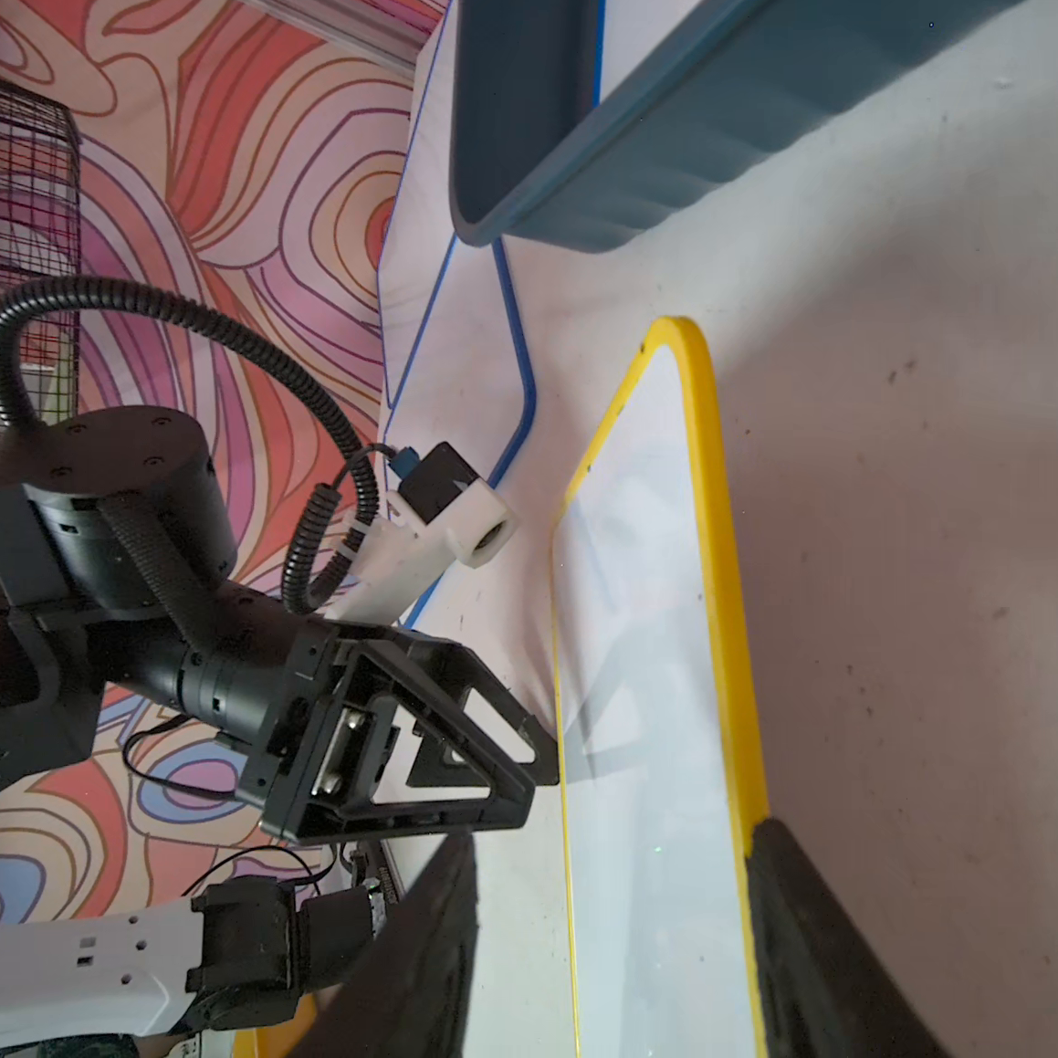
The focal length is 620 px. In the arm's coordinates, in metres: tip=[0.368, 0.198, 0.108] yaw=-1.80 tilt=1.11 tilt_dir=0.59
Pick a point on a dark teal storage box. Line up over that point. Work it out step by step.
Dark teal storage box: pixel (570, 173)
Spot straight below the gripper: (717, 840)
Offset right in the image ~ -0.063 m
Offset up in the image ~ 0.163 m
Image right, in the arm's axes = (cos(yaw), sin(yaw)) = (cos(-1.80), sin(-1.80)) = (-0.227, -0.974)
Image up, in the arm's axes = (-sin(yaw), cos(yaw)) = (0.974, -0.227)
Move = offset right * image right + offset up * image up = -0.063 * (-0.227, -0.974) + 0.163 * (0.974, -0.227) = (0.173, 0.024) m
Goal = tip + move = (0.368, 0.198) + (0.173, 0.024) = (0.541, 0.222) m
Length of the move = sqrt(0.173**2 + 0.024**2) = 0.175 m
Lined up to begin with (within 0.02 m)? 0.175 >= 0.02, so no
